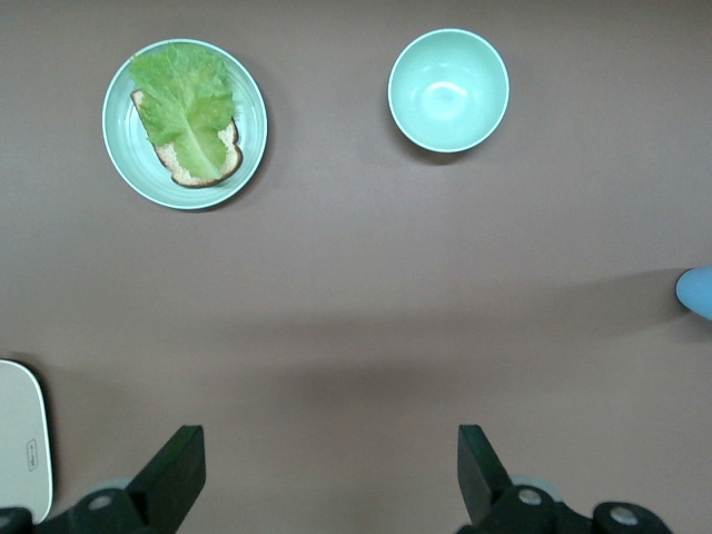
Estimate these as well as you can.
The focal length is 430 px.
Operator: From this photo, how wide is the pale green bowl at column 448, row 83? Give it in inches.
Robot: Approximately 5.3 in
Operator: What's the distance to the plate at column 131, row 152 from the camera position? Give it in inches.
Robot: Approximately 21.1 in
